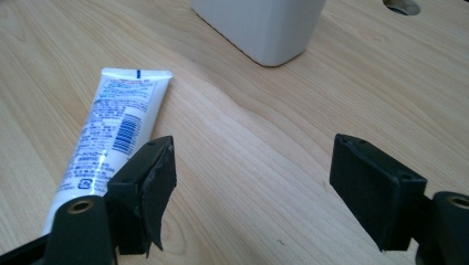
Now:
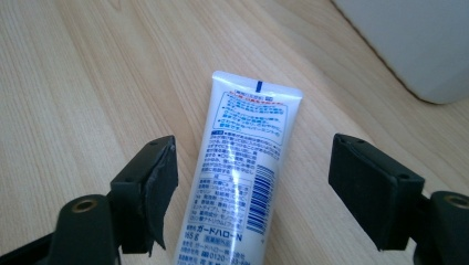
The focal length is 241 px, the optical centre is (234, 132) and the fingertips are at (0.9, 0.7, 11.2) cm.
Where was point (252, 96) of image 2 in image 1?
[133, 81]
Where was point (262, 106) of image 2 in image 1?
[139, 85]
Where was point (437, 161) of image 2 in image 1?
[277, 102]
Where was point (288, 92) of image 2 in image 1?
[161, 74]
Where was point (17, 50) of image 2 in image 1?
out of view
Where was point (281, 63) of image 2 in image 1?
[159, 59]
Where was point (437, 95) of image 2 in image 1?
[272, 60]
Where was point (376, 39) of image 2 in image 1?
[228, 32]
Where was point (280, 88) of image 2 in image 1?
[155, 73]
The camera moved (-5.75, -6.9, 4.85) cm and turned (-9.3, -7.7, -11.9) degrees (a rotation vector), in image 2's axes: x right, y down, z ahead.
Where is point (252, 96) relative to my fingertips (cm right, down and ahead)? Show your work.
Match in image 1: (133, 81)
Lens distortion: small
Without the rotation = (133, 81) rotated by (9.3, 7.7, 11.9) degrees = (181, 25)
Parallax in x = 181 - 252 = -71 px
Pixels from centre = 181 - 234 = -53 px
Depth = (focal length × move right - pixels from centre × move ahead) / parallax = (241 × (-5.75) - (-53) × 4.85) / (-71) = (-1385.75 - (-257.05)) / (-71) = -1128.7 / (-71) = 15.9 cm
Right of the camera = (x - centre x) × depth / focal length = (252 - 234) × 15.9 / 241 = 1.2 cm
Down from the camera = (y - centre y) × depth / focal length = (96 - 132) × 15.9 / 241 = -2.4 cm
From the fingertips = (right, down, depth) - fingertips = (1.2, -2.4, 15.9) - (0.9, 0.7, 11.2) = (0.3, -3.1, 4.7) cm
Between the fingers? no
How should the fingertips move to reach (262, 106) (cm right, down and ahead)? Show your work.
Match in image 1: (139, 85)
Lens distortion: small
Without the rotation = (139, 85) rotated by (9.3, 7.7, 11.9) degrees = (186, 30)
Parallax in x = 186 - 262 = -76 px
Pixels from centre = 186 - 234 = -48 px
Depth = (focal length × move right - pixels from centre × move ahead) / parallax = (241 × (-5.75) - (-48) × 4.85) / (-76) = (-1385.75 - (-232.8)) / (-76) = -1152.95 / (-76) = 15.2 cm
Right of the camera = (x - centre x) × depth / focal length = (262 - 234) × 15.2 / 241 = 1.8 cm
Down from the camera = (y - centre y) × depth / focal length = (106 - 132) × 15.2 / 241 = -1.6 cm
From the fingertips = (right, down, depth) - fingertips = (1.8, -1.6, 15.2) - (0.9, 0.7, 11.2) = (0.9, -2.3, 4.0) cm
Between the fingers? no
